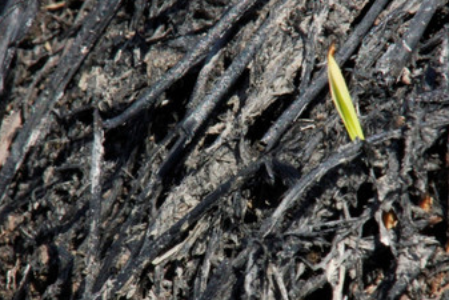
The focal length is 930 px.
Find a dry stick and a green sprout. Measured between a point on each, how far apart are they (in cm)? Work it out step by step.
Dry stick: pixel (29, 140), depth ≈ 33.0 cm
Green sprout: pixel (343, 99), depth ≈ 29.2 cm
Offset across the image ≈ 10.7 cm
Depth offset = 33.0 - 29.2 = 3.8 cm
Total distance = √(offset across the image² + depth offset²) = √(10.7² + 3.8²) = 11.4 cm
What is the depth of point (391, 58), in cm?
30.1
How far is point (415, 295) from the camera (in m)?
0.284
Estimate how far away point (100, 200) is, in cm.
31.5
